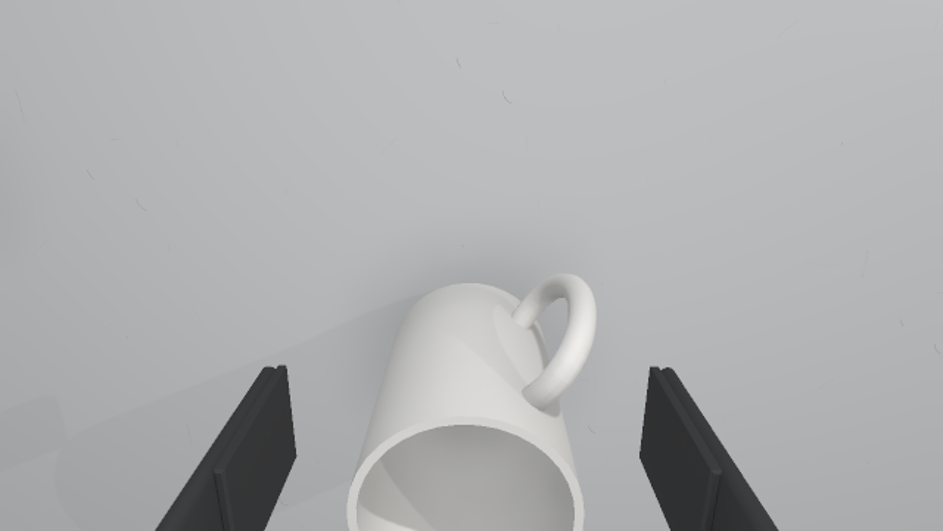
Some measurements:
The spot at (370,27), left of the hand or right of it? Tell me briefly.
Confirmed: left.
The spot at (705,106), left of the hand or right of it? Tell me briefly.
Confirmed: right.
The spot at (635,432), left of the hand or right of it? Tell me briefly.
Confirmed: right.
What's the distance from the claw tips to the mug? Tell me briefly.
Approximately 7.0 centimetres.
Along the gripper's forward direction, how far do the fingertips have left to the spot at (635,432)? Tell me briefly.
15.5 centimetres.
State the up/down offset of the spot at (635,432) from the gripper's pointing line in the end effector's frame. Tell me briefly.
You need 11.5 centimetres down.
